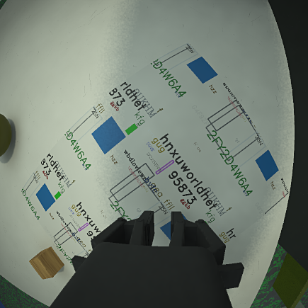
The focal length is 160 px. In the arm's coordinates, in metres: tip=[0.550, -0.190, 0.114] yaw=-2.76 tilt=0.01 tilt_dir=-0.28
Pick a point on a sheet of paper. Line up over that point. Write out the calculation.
Sheet of paper: pixel (156, 159)
Where the gripper would land: (164, 214)
Offset right in the image ≈ -0.006 m
Offset up in the image ≈ 0.057 m
Image right, in the arm's axes = (cos(yaw), sin(yaw)) = (cos(-2.76), sin(-2.76)) = (-0.928, -0.372)
Image up, in the arm's axes = (-sin(yaw), cos(yaw)) = (0.372, -0.928)
Move = offset right * image right + offset up * image up = -0.006 * (-0.928, -0.372) + 0.057 * (0.372, -0.928) = (0.027, -0.051) m
Target = tip + move = (0.550, -0.190) + (0.027, -0.051) = (0.577, -0.241) m
Distance to move = sqrt(0.027^2 + (-0.051)^2) = 0.058 m
Lined up already (within 0.02 m)? 0.058 >= 0.02, so no
